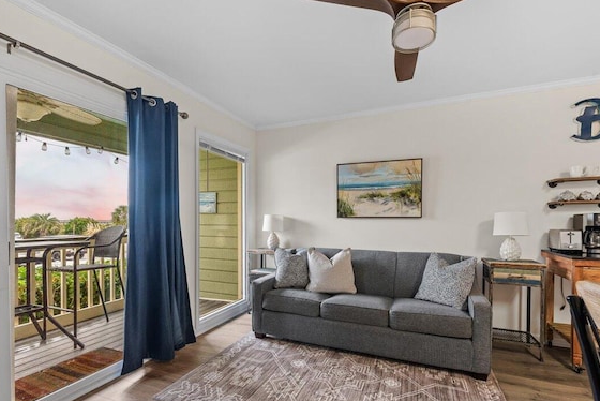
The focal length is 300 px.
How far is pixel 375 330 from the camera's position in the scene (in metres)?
2.65

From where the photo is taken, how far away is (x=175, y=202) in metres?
2.89

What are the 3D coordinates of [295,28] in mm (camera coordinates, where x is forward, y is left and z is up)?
(2240, 31, 1243)

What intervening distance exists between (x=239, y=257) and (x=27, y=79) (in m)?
3.00

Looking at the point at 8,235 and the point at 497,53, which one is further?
the point at 497,53

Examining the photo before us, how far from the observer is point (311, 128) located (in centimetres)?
417

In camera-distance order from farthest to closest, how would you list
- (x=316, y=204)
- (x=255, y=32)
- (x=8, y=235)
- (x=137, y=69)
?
(x=316, y=204), (x=137, y=69), (x=255, y=32), (x=8, y=235)

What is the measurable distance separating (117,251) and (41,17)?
1.94 metres

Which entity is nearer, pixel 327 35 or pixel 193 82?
pixel 327 35

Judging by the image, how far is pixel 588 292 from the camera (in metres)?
0.72

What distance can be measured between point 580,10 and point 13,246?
3944 millimetres

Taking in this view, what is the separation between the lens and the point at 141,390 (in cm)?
225

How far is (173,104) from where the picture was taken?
2.95m

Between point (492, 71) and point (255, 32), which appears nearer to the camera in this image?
point (255, 32)

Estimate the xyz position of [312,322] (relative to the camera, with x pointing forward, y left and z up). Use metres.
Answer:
(2.91, -0.12, -1.19)

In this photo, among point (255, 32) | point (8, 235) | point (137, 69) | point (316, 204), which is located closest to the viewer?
point (8, 235)

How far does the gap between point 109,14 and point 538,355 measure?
175 inches

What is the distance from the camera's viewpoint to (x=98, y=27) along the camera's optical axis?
89.4 inches

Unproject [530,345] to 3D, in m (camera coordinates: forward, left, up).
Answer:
(2.87, -2.29, -1.44)

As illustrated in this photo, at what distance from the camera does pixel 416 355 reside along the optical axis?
2492 mm

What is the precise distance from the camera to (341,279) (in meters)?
3.15

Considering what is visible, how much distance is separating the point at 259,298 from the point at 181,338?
0.81m

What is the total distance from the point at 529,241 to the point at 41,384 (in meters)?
4.43
